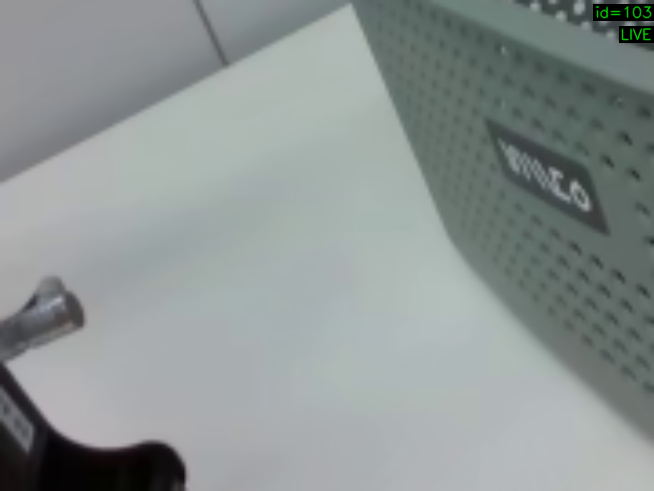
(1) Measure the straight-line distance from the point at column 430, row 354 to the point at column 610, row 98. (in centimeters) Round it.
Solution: The point at column 430, row 354 and the point at column 610, row 98 sit about 20 centimeters from each other.
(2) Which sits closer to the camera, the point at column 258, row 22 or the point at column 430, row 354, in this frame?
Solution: When the point at column 258, row 22 and the point at column 430, row 354 are compared by distance to the camera, the closer is the point at column 430, row 354.
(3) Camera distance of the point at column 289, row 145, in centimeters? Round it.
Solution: From where the picture was taken, the point at column 289, row 145 is about 62 centimeters away.
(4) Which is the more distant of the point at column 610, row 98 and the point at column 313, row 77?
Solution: Comparing the point at column 313, row 77 and the point at column 610, row 98, the more distant object is the point at column 313, row 77.
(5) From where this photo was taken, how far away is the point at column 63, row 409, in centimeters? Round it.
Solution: The range from the camera to the point at column 63, row 409 is 51 centimeters.
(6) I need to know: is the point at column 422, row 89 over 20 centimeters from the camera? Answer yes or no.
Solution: yes
